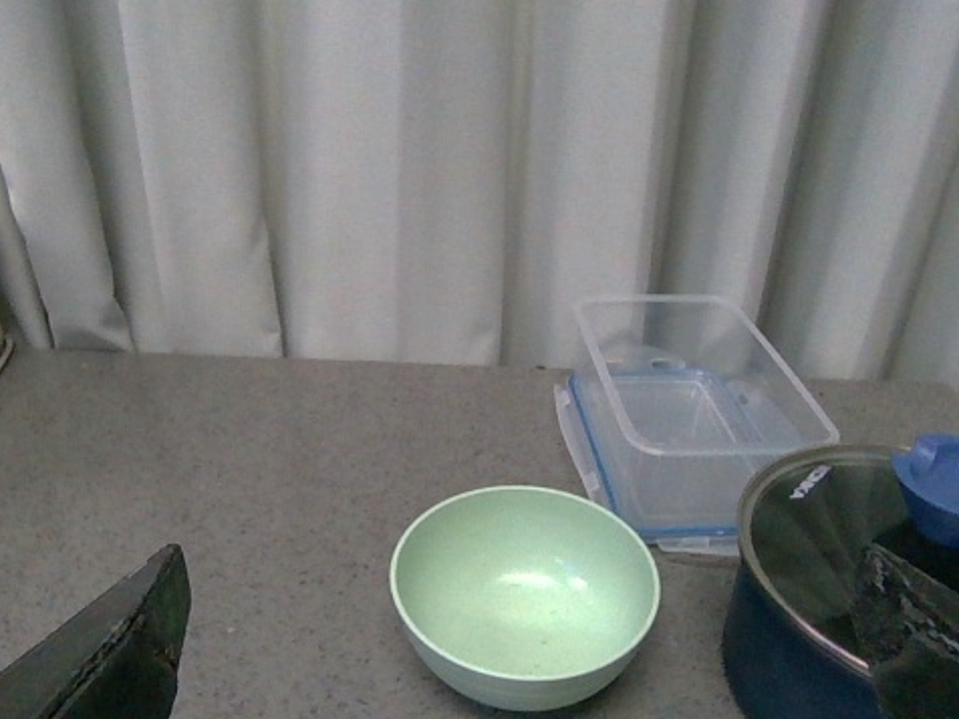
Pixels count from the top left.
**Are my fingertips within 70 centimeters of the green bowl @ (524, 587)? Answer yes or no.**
yes

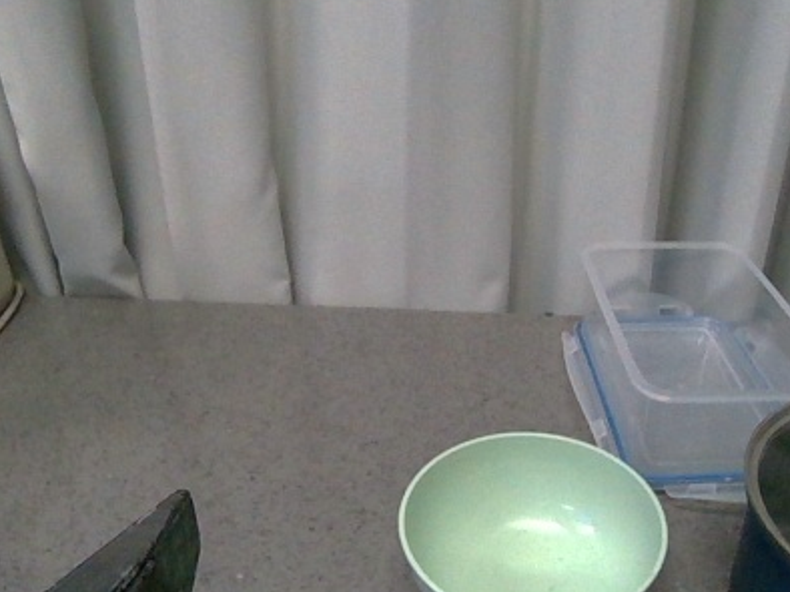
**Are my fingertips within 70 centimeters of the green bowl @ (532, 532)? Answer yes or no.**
yes

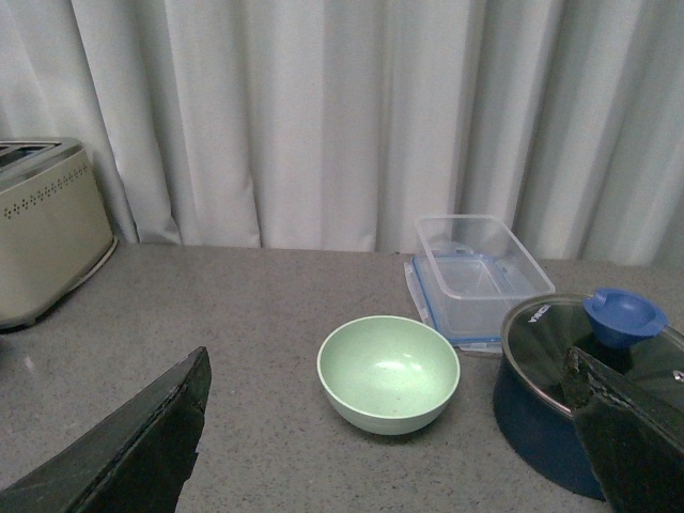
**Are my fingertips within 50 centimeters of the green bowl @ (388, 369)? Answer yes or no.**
yes

